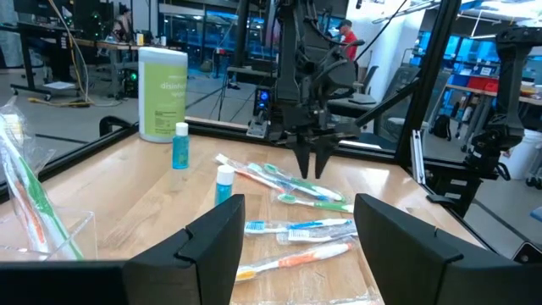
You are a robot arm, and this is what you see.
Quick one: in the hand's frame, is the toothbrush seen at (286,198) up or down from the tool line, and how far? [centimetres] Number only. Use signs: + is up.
-18.6
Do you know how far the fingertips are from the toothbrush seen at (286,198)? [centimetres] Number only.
38.8
